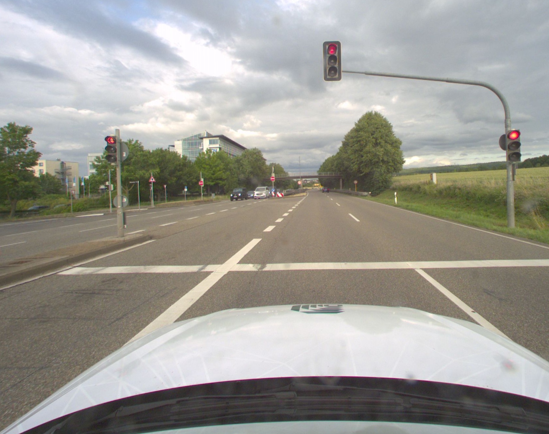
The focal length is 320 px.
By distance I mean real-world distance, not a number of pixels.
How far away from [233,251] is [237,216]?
10.1m

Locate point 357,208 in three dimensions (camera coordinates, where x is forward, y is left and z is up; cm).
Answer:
(2151, -583, 60)

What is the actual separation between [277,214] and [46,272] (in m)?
12.3

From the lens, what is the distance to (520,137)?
9.75 m

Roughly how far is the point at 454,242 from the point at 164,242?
8120 millimetres

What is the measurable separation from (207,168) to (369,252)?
76.4 metres

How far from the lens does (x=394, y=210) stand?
18468 millimetres

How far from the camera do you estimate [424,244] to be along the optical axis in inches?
306

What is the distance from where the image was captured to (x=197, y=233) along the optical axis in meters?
11.6

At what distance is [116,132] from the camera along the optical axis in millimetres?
10038

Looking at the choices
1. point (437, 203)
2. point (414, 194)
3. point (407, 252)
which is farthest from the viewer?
point (414, 194)

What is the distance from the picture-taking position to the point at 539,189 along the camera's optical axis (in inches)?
517

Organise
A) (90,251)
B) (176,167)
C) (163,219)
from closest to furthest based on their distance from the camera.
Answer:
1. (90,251)
2. (163,219)
3. (176,167)

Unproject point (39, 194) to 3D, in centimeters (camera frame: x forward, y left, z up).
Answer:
(4919, 3296, 346)

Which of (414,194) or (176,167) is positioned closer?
(414,194)

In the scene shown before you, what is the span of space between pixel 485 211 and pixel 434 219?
223 inches

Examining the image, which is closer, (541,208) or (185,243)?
(185,243)

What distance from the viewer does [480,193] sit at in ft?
61.4

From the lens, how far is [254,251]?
7.84m

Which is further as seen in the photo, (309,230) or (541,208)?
(541,208)

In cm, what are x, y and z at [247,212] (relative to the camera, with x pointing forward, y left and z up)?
(2065, 164, 31)

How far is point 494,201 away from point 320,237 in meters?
13.7

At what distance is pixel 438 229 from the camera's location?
10323mm
